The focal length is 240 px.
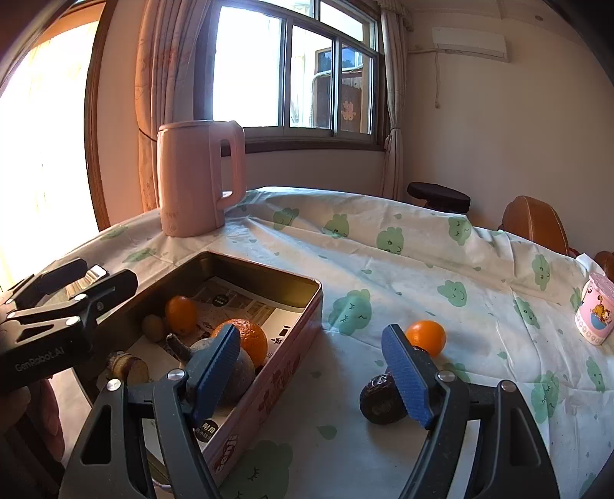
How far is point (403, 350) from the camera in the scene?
0.088m

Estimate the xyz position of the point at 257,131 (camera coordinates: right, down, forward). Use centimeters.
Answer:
(-30.4, -77.5, 118.7)

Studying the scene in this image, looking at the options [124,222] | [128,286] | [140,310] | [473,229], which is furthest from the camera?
[124,222]

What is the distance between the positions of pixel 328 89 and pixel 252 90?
707 mm

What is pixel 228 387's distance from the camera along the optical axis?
0.354 ft

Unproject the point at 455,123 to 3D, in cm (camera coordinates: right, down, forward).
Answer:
(143.0, -138.3, 167.6)

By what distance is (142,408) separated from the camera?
0.180ft

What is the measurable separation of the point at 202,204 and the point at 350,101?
192.7cm

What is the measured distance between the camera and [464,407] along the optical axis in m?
0.052

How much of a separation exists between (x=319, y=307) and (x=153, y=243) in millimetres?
352

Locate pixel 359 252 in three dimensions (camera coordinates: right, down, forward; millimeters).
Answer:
(75, -18, 345)

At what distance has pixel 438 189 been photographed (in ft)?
5.942

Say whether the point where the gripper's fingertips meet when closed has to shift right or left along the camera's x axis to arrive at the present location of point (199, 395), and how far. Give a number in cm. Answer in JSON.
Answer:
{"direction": "left", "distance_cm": 3.8}

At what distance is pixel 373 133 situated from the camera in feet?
6.360

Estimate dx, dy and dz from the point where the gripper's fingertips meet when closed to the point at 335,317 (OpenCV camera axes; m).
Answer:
(0.025, 0.016, 0.103)

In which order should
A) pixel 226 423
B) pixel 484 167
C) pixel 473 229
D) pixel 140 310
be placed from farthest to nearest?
pixel 484 167, pixel 473 229, pixel 140 310, pixel 226 423

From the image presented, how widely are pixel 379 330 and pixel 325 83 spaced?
189.5cm

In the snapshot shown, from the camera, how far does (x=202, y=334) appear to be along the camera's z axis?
202 mm

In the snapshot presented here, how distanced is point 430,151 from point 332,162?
1190 millimetres

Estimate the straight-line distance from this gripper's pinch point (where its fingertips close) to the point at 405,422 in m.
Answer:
0.103

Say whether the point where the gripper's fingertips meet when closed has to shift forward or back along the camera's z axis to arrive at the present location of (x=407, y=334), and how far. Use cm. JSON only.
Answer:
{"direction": "forward", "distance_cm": 5.8}

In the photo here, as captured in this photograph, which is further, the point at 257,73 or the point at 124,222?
the point at 257,73

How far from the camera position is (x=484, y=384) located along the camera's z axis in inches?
5.80

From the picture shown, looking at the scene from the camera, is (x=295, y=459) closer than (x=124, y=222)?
Yes

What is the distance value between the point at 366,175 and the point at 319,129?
2.190ft

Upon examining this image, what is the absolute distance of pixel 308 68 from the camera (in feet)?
4.144

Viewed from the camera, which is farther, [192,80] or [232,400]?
[192,80]
